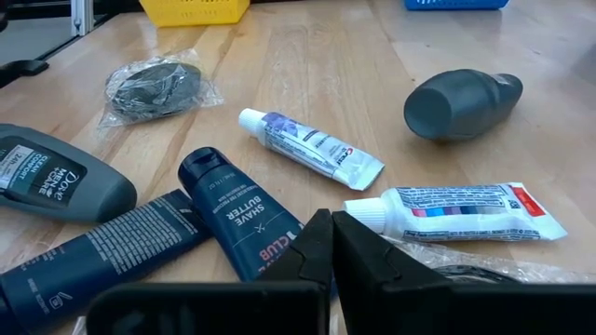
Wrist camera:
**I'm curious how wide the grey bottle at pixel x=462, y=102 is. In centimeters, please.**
Around 4.4 centimetres

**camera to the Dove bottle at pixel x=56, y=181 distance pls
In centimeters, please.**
Around 16.2 centimetres

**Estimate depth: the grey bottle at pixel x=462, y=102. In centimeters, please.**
Around 17.4 centimetres

